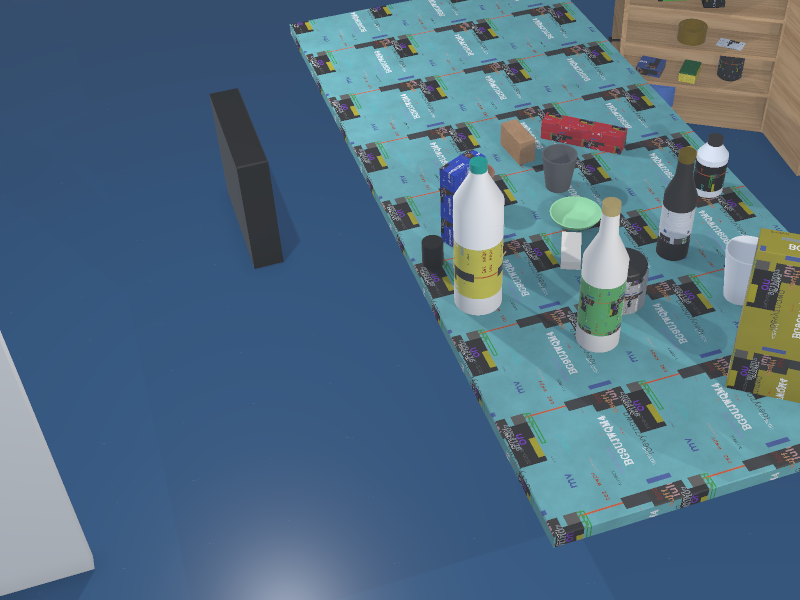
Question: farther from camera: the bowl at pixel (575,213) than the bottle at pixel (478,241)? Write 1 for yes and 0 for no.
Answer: 1

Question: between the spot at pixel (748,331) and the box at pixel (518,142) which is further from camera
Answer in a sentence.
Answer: The box at pixel (518,142) lies farther out.

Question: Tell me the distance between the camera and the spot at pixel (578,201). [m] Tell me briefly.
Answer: 2.20 m from the camera.

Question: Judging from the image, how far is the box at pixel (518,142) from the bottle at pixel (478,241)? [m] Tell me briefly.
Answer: roughly 0.49 m

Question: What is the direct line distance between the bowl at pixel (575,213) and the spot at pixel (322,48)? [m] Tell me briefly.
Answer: 0.88 m

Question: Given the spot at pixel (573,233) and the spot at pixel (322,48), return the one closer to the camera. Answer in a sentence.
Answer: The closer one is the spot at pixel (573,233).

